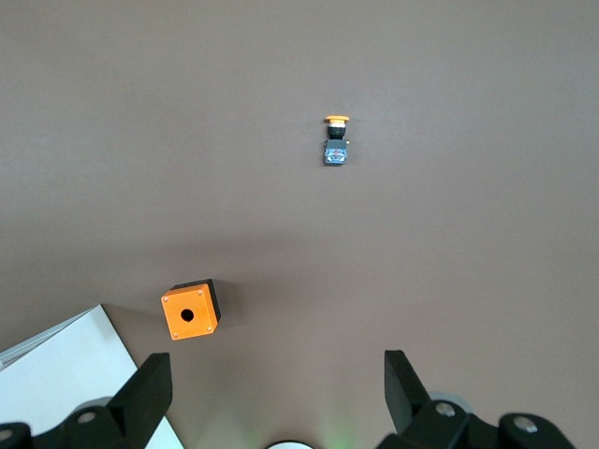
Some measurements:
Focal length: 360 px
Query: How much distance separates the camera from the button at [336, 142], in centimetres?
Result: Approximately 58.8 centimetres.
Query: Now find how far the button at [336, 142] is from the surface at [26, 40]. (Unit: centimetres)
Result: Approximately 53.6 centimetres.
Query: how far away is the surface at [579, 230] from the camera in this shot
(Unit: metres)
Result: Approximately 0.629 metres.
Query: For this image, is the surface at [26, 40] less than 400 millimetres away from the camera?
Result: No.
